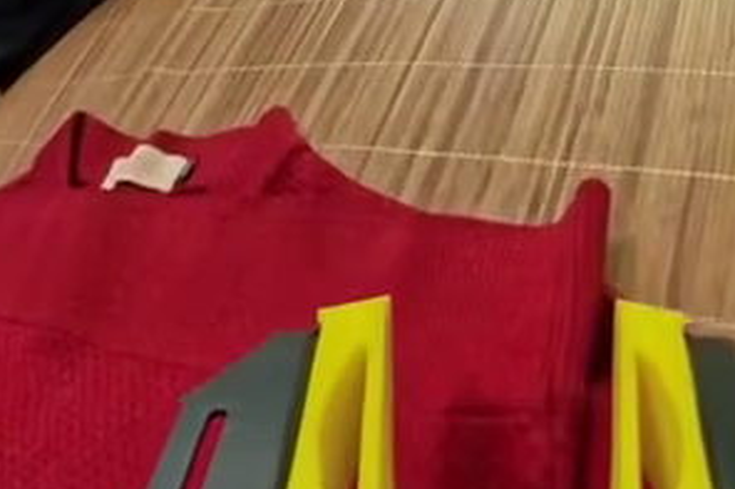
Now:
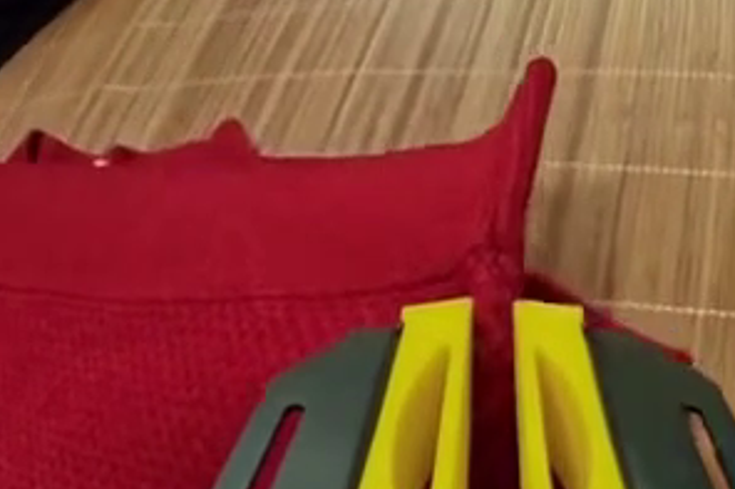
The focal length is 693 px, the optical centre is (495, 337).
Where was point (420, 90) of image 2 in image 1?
[478, 83]
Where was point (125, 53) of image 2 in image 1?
[176, 36]
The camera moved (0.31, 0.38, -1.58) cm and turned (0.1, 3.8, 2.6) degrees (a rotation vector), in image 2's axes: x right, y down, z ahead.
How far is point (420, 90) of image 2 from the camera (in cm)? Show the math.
Same point in image 1: (478, 83)
Lens distortion: too large to triangulate
Estimated depth ≈ 33.8 cm
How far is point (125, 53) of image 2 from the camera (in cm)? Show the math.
Same point in image 1: (176, 36)
Lens distortion: too large to triangulate
Estimated depth ≈ 42.8 cm
